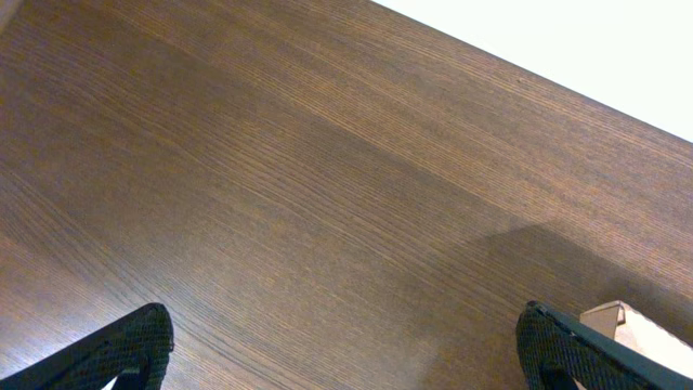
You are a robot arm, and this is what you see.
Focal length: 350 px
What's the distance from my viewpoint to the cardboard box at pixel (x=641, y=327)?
282 millimeters

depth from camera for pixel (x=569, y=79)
376 millimeters

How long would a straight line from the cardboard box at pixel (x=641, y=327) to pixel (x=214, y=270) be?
392 millimeters

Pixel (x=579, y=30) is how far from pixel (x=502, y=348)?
341 millimeters

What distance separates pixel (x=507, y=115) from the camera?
378 millimeters

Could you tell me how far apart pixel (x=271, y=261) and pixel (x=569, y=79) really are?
374 millimeters

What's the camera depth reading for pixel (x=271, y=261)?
371 millimeters

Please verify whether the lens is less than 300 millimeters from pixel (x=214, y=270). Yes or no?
no

